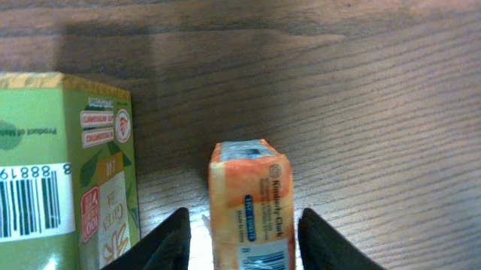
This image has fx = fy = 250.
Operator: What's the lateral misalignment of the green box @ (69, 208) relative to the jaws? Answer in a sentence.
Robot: The left-right offset of the green box @ (69, 208) with respect to the end effector is 0.044 meters left.
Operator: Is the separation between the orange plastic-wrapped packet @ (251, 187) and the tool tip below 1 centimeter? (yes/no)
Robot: No.
